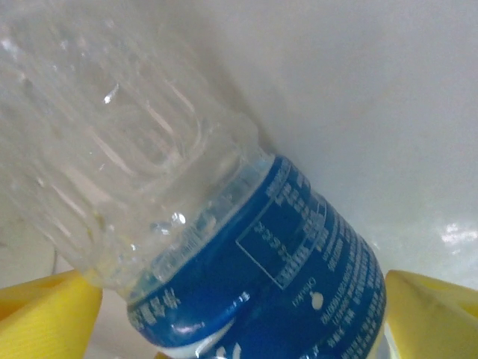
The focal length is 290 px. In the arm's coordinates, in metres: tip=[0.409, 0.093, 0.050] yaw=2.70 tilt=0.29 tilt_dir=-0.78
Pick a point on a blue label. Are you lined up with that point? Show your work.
Blue label: at (287, 273)
Where the gripper would land: (262, 233)
Offset right in the picture ~ 0.014 m
Offset up in the picture ~ 0.021 m (measured in the arm's xy plane; from this camera angle, the point appears below the landing spot)
Picture right, in the arm's axes = (cos(yaw), sin(yaw)) = (cos(2.70), sin(2.70)) = (-0.904, 0.427)
Picture up, in the arm's axes = (-sin(yaw), cos(yaw)) = (-0.427, -0.904)
Move = offset right * picture right + offset up * picture up = 0.014 * (-0.904, 0.427) + 0.021 * (-0.427, -0.904) = (-0.022, -0.013) m
Target = tip + move = (0.409, 0.093) + (-0.022, -0.013) = (0.387, 0.080) m
Length of the move = sqrt((-0.022)**2 + (-0.013)**2) = 0.026 m
Lined up (within 0.02 m)? 0.026 >= 0.02, so no
